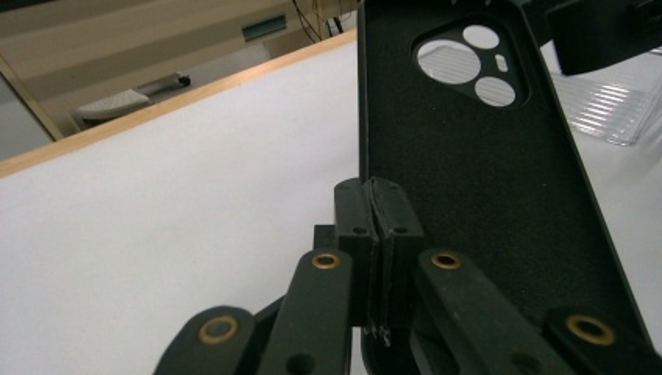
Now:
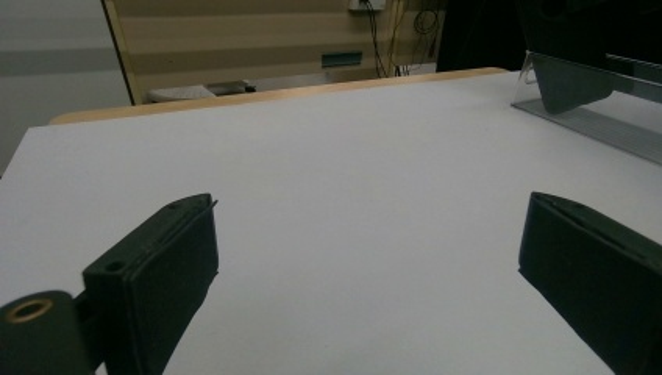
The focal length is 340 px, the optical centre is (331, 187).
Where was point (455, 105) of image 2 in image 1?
[333, 84]
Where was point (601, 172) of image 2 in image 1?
hidden
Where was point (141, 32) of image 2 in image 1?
[25, 52]
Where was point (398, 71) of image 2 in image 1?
[329, 26]
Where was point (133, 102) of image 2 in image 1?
[48, 130]
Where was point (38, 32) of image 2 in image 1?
out of view
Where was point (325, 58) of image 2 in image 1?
[246, 31]
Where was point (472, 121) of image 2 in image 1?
[347, 103]
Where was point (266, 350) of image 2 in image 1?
out of view
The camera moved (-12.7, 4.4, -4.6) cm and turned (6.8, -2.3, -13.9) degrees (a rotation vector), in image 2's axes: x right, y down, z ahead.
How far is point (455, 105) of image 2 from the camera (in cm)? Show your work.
Match in image 1: (333, 84)
Lens distortion: small
Without the rotation = (333, 84) rotated by (-6.8, 2.3, 13.9) degrees = (366, 131)
Disparity in x = 366 - 455 = -89 px
Pixels from centre = 366 - 331 = 35 px
Depth = (focal length × move right - pixels from centre × move ahead) / disparity = (340 × (-12.7) - 35 × (-4.6)) / (-89) = (-4318 - (-161)) / (-89) = -4157 / (-89) = 46.7 cm
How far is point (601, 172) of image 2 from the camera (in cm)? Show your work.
Match in image 1: hidden, so can't triangulate
Depth by eye ≈ 32.4 cm
